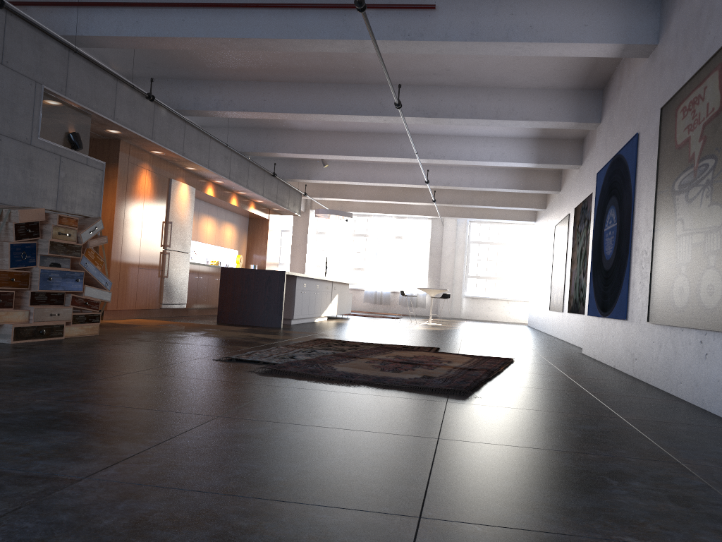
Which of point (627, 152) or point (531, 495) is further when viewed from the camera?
point (627, 152)

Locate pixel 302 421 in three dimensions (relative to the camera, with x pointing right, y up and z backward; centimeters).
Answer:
(-43, -69, -315)

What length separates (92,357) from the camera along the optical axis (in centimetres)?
504

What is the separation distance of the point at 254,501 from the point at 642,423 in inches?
107

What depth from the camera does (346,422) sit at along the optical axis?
321 centimetres

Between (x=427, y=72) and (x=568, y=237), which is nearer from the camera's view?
(x=427, y=72)

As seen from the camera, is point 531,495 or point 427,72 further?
point 427,72

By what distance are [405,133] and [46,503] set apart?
11548 millimetres

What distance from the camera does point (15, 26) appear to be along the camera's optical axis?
6461 millimetres

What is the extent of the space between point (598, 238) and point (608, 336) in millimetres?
1620

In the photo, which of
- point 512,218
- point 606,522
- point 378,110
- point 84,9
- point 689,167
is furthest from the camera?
point 512,218

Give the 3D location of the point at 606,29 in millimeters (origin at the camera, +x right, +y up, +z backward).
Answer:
(2294, 2682, -6564)

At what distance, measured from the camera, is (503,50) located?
22.7ft

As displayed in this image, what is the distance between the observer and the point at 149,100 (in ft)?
29.7

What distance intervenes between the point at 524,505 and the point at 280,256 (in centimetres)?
2333

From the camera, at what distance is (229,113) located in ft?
33.6

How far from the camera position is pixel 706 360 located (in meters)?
4.60

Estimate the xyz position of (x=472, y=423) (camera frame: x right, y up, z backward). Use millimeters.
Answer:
(462, -759, -3409)

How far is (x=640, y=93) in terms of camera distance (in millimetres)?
7081

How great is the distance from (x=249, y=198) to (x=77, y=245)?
8358 millimetres

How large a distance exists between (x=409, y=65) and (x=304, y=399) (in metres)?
6.45

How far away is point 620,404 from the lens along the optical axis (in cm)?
454

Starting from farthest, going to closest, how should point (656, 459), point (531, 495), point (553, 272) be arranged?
point (553, 272)
point (656, 459)
point (531, 495)
